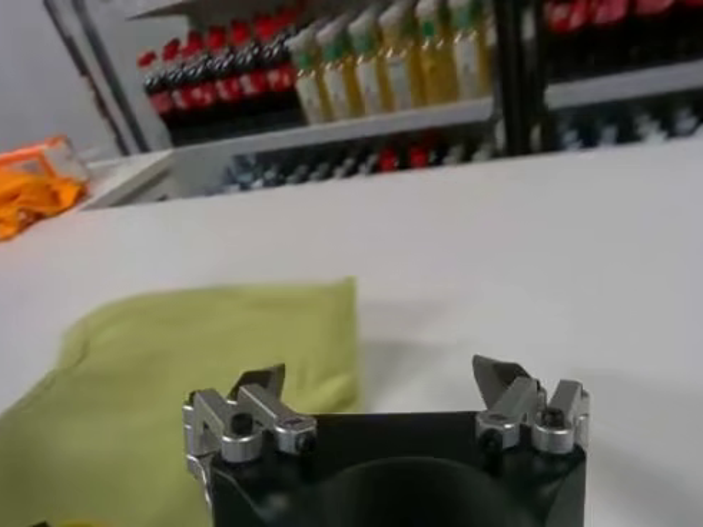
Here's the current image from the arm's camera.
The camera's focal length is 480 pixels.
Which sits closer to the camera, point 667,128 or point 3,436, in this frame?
Point 3,436.
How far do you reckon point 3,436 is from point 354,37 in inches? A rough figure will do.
Approx. 37 in.
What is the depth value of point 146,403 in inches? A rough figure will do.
Approx. 13 in.
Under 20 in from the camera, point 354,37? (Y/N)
N.
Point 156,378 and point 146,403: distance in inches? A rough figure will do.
Approx. 1 in.
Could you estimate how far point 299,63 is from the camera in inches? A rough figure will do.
Approx. 43 in.
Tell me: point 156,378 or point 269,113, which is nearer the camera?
Point 156,378.
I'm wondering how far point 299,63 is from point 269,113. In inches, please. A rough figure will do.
Approx. 6 in.
